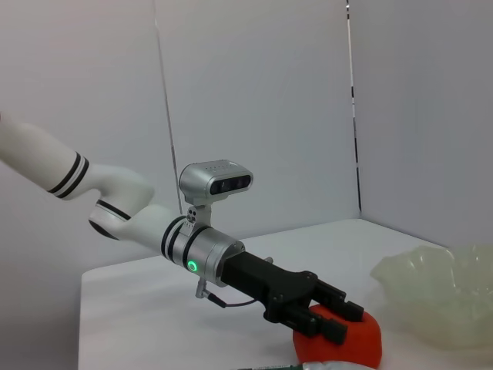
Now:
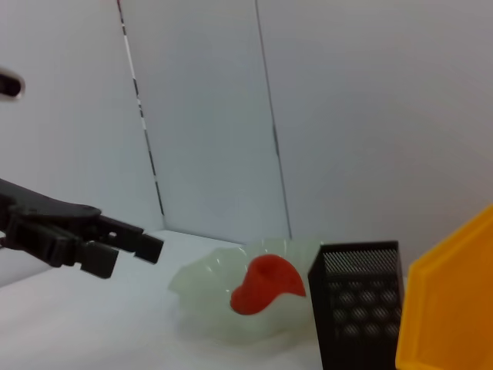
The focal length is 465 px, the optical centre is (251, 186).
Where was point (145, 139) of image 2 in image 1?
[352, 129]
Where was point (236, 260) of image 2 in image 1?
[443, 262]
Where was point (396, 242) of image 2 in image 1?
out of view
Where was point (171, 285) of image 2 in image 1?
[374, 274]
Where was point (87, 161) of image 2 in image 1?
[297, 145]
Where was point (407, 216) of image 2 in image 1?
out of view
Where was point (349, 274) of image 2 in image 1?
out of view
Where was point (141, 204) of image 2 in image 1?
[340, 191]
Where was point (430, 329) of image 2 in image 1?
out of view
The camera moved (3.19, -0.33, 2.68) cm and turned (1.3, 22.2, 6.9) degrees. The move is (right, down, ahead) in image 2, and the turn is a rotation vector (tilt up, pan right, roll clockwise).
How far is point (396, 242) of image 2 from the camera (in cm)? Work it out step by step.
Same point in image 1: out of view, so can't triangulate
Depth ≈ 41.8 cm
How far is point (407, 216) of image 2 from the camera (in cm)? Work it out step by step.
Same point in image 1: out of view, so can't triangulate
Depth ≈ 56.9 cm
